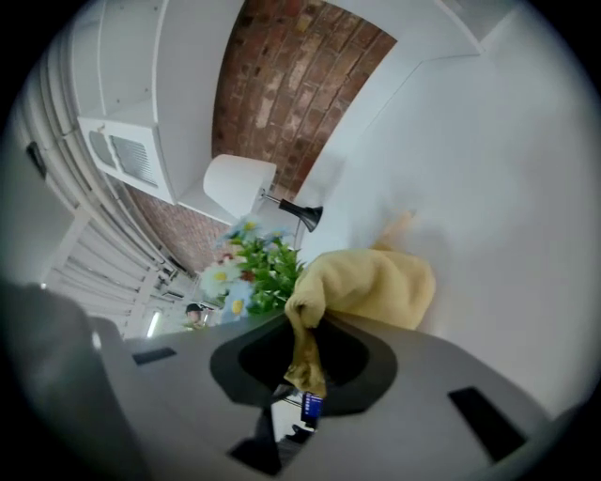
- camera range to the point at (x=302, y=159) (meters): 0.55
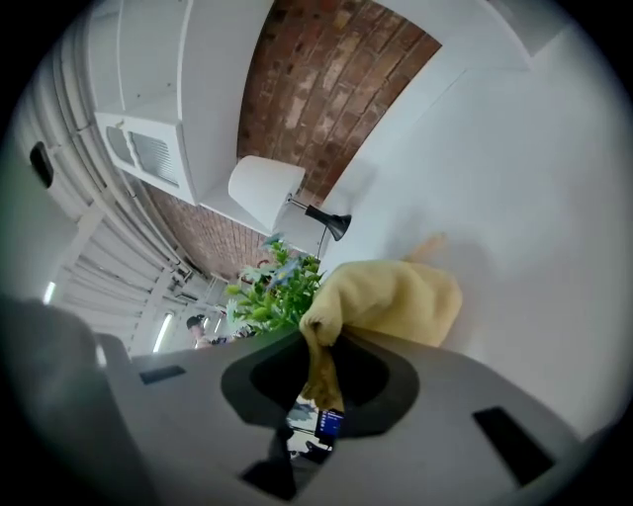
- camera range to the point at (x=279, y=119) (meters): 0.43
